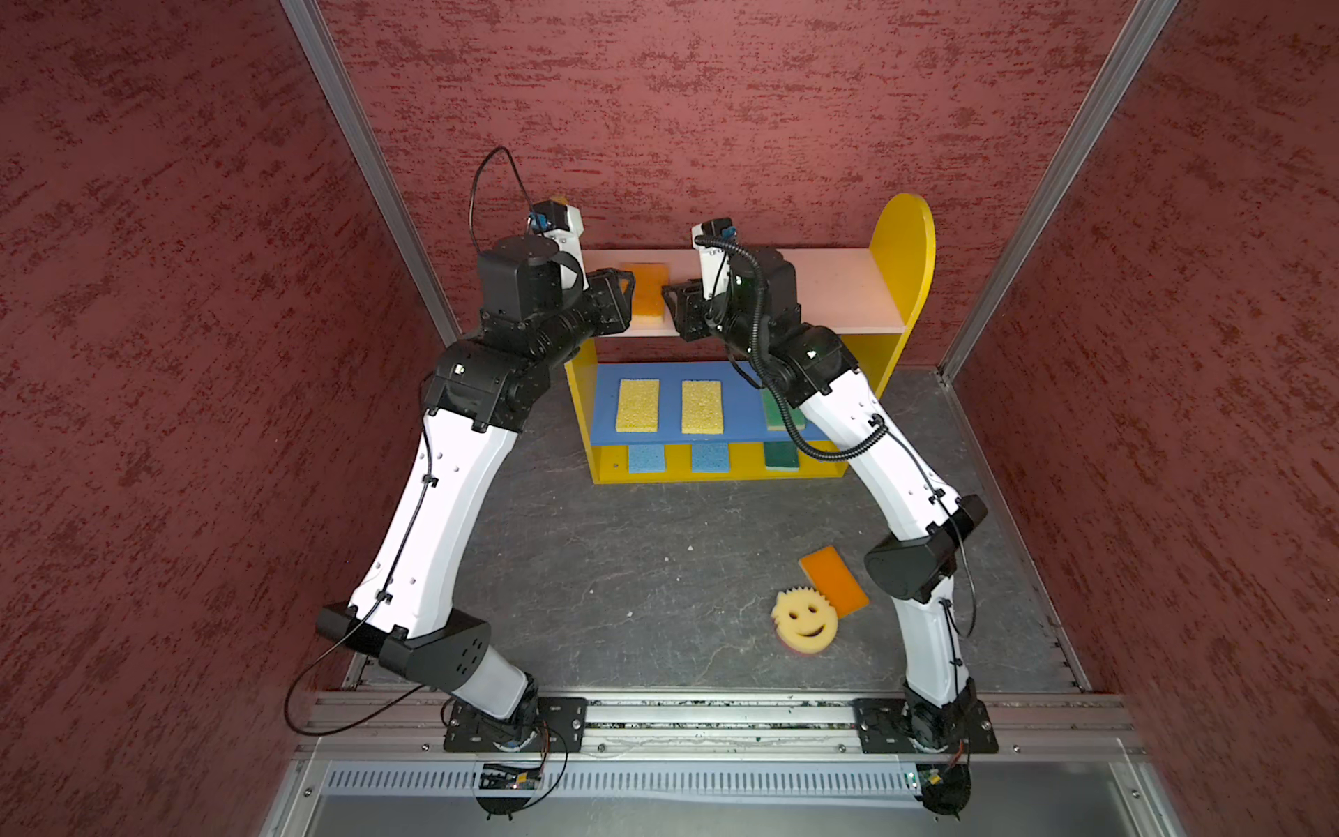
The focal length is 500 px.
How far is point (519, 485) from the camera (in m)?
1.02
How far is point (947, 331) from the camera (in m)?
1.20
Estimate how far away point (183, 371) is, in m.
0.56
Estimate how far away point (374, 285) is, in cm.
91.3
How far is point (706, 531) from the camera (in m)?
0.96
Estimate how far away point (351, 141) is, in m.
0.84
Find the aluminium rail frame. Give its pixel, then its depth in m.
(1065, 765), 0.767 m
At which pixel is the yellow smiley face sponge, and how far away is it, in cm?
(803, 619), 82.5 cm
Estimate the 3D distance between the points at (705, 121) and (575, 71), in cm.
21.5
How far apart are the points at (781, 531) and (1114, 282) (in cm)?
68.0
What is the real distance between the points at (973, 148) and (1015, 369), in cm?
44.2
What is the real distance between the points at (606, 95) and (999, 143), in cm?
67.3
